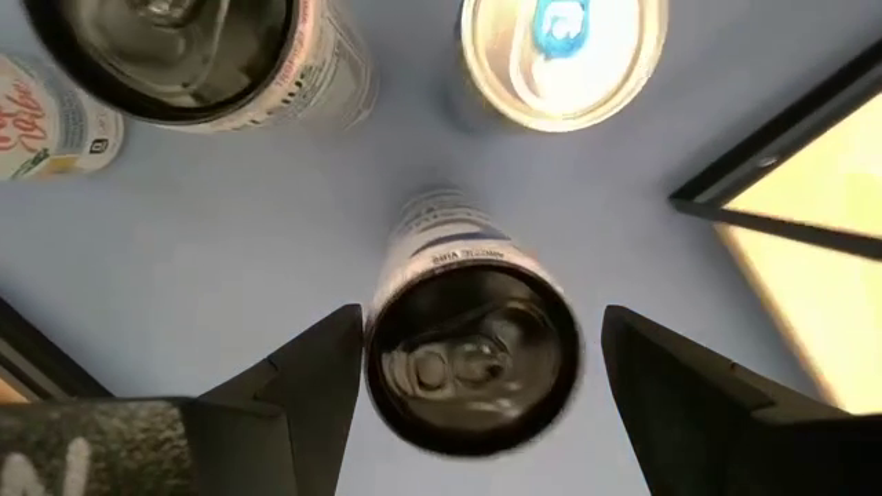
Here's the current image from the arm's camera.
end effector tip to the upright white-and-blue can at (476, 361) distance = 0.4 in
